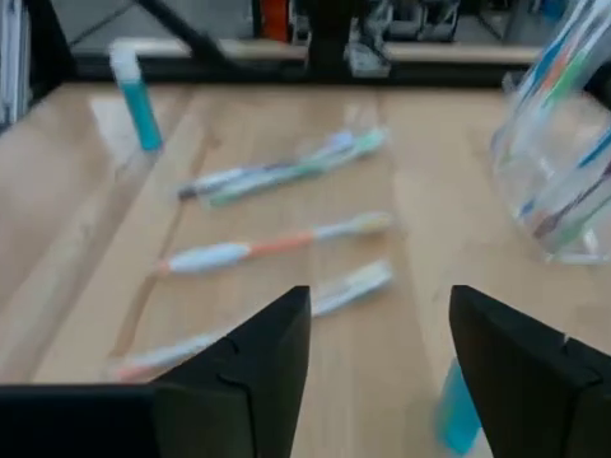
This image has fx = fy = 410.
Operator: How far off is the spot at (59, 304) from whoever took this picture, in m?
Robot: roughly 0.293m
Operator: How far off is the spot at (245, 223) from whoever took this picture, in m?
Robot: roughly 0.352m
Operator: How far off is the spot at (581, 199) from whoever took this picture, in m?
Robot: roughly 0.278m
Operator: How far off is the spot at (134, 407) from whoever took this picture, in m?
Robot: roughly 0.036m
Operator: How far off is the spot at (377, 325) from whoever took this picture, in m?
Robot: roughly 0.269m
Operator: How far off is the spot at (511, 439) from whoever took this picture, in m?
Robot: roughly 0.073m
